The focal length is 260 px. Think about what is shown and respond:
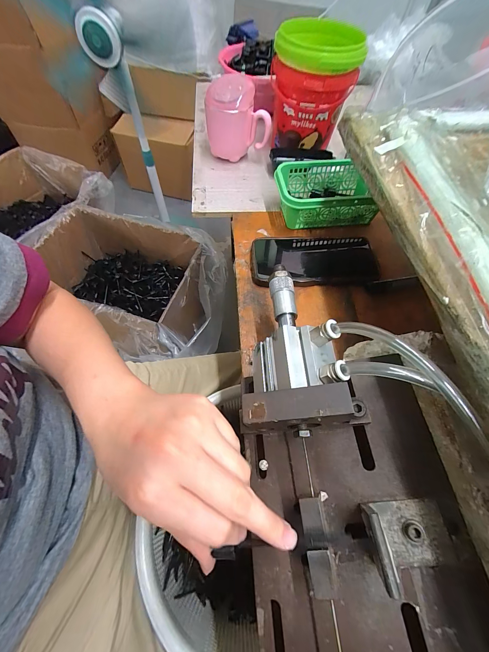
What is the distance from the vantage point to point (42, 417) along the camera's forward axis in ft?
0.86

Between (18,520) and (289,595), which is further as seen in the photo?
(18,520)

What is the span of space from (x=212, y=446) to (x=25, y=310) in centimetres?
21.3

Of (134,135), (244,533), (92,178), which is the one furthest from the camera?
(134,135)

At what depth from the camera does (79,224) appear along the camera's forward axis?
80.9 centimetres

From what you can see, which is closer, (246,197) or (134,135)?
(246,197)

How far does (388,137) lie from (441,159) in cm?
5.5

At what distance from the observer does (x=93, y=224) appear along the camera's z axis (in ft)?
2.69

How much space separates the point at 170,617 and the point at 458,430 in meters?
0.39

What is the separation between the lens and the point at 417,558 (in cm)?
16.6

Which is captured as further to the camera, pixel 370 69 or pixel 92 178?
pixel 92 178

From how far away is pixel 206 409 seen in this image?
0.530ft

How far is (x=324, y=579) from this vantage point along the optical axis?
0.505 feet

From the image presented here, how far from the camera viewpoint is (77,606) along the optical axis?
0.28 m

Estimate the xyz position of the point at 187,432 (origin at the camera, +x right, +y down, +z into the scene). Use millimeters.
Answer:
(-32, 59, 144)

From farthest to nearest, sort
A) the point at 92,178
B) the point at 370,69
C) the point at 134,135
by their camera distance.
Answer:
the point at 134,135, the point at 92,178, the point at 370,69

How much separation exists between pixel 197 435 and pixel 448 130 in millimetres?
359

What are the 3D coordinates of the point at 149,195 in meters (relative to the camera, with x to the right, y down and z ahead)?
(-0.569, -0.785, 1.552)

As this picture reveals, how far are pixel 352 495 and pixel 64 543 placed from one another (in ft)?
0.94

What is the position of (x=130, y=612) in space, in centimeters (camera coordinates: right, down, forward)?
(-13.1, 33.1, 29.8)

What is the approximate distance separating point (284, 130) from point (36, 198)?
111.9cm

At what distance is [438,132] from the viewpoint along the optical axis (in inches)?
9.83

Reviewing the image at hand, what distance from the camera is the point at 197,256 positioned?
703 mm
